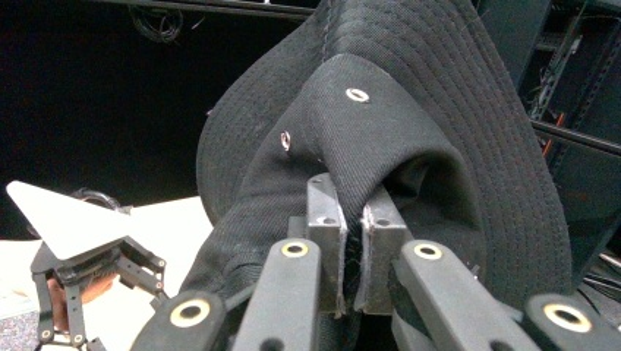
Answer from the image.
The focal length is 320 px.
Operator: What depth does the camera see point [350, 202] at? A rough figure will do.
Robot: 3in
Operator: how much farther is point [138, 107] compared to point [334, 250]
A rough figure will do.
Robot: 39in
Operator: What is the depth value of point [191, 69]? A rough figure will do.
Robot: 43in
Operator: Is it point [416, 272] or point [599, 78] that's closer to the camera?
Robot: Point [416, 272]
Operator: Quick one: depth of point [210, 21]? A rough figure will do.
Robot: 42in
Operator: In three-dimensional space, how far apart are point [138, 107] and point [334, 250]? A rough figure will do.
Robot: 46in
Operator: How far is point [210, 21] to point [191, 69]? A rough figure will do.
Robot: 7in
